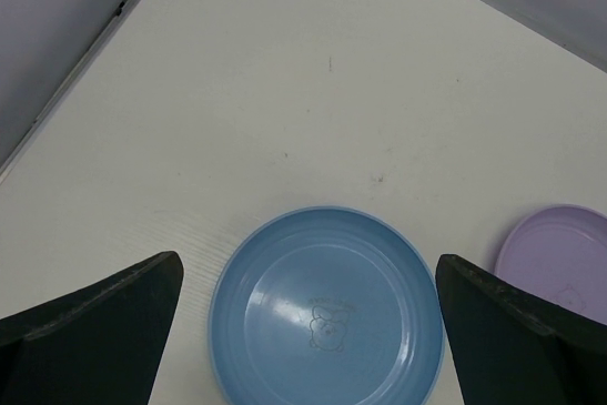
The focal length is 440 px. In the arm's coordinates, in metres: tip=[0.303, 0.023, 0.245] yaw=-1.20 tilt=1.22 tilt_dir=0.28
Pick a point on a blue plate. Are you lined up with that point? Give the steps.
Blue plate: pixel (325, 323)
Going straight down, the gripper lands at: (247, 316)
Error right in the image: about 0.066 m
Error up in the image: about -0.004 m
Image right, in the arm's axes = (cos(yaw), sin(yaw)) = (cos(-1.20), sin(-1.20)) = (0.362, -0.932)
Image up, in the arm's axes = (-sin(yaw), cos(yaw)) = (0.932, 0.362)
Move = error right * image right + error up * image up = 0.066 * (0.362, -0.932) + (-0.004) * (0.932, 0.362) = (0.020, -0.063) m
Goal = tip + move = (0.303, 0.023) + (0.020, -0.063) = (0.323, -0.040) m
Length of the move = sqrt(0.020^2 + (-0.063)^2) = 0.066 m
Lined up (within 0.02 m)? 0.066 >= 0.02, so no
